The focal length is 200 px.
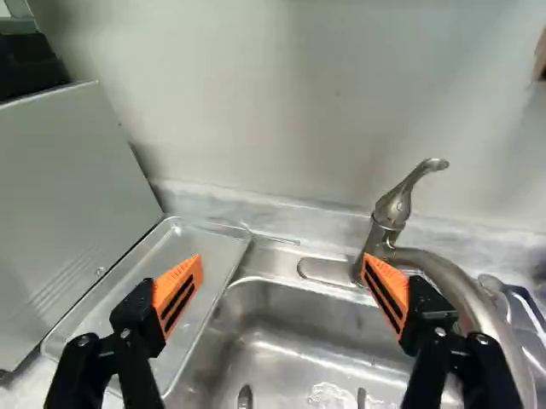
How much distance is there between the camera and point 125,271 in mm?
413

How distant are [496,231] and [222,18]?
0.585 metres

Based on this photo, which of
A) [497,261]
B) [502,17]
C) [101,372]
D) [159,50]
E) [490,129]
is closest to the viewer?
[101,372]

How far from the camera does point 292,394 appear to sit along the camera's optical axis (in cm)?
42.8

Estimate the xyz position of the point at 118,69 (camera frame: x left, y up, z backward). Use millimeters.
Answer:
(298, 265, -365)

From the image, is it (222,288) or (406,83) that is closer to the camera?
(406,83)

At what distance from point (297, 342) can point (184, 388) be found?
10.02 inches

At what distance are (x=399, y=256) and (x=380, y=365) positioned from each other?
1.109 feet

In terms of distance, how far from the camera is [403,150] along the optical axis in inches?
13.33

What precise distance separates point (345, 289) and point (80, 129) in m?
0.517

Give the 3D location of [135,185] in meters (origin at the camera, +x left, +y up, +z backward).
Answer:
(0.300, 0.058, -0.418)

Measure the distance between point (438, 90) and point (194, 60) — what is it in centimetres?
37.1

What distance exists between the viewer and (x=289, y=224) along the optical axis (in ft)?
1.540

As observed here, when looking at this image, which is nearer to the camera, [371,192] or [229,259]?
[371,192]

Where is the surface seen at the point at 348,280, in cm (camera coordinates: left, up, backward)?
(-13.0, -13.0, -39.2)

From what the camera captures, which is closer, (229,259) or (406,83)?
(406,83)

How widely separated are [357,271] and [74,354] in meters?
0.372

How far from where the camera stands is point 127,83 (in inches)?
14.91

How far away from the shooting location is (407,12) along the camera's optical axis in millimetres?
237

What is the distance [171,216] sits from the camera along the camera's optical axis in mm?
521

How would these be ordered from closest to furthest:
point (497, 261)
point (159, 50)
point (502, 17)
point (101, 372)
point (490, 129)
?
point (101, 372)
point (502, 17)
point (490, 129)
point (159, 50)
point (497, 261)

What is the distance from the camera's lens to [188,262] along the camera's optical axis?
0.524 ft

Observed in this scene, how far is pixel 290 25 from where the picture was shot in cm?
27.2
